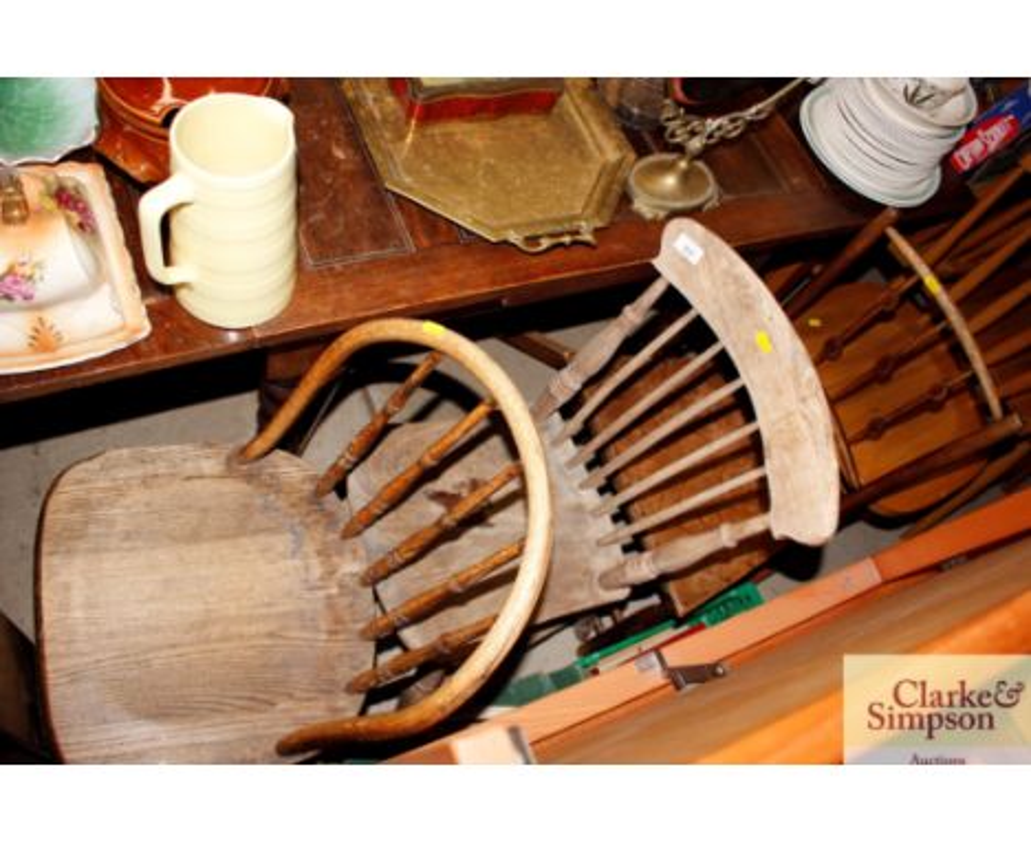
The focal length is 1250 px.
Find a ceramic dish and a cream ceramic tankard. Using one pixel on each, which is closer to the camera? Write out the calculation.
Ceramic dish: pixel (844, 155), depth ≈ 163.0 cm
Cream ceramic tankard: pixel (228, 210), depth ≈ 117.9 cm
Comparison: 117.9 < 163.0
Closer: cream ceramic tankard
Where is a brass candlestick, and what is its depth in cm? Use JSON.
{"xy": [686, 168], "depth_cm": 153.7}
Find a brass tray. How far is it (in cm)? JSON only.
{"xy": [503, 166], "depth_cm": 149.8}
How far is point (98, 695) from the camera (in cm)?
132.4
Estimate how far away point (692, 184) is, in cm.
154.0
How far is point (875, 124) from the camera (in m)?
1.588
